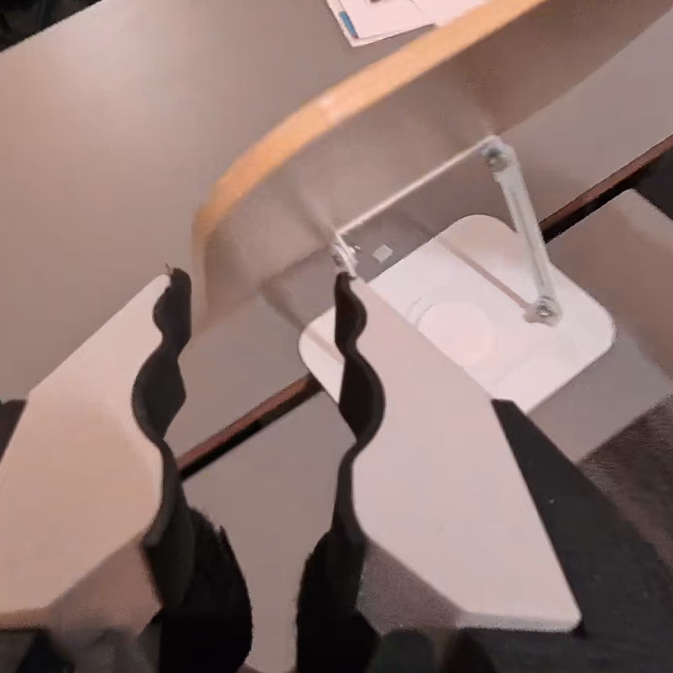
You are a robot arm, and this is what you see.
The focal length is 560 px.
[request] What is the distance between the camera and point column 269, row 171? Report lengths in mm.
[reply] 163
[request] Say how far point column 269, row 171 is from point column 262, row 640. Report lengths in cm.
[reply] 35.8
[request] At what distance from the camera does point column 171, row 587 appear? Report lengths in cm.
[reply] 7.2
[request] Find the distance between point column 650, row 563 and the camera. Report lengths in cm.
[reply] 7.4
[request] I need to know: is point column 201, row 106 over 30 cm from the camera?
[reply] Yep
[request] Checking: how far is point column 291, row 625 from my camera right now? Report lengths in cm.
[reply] 40.2
